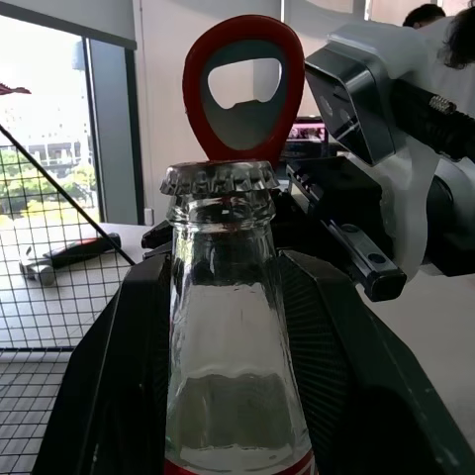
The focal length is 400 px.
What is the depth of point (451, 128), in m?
0.119
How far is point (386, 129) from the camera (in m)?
0.143
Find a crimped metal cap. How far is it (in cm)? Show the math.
Position in the image: (204, 177)
Endpoints: (163, 179), (275, 176)
Size in pixels = √((275 − 163)² + (179 − 176)²) = 112 px
Real size ≈ 2.7 cm
Depth = focal length × real size / size in pixels = 400 × 2.7 / 112 = 9.6 cm
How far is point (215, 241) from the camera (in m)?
0.091
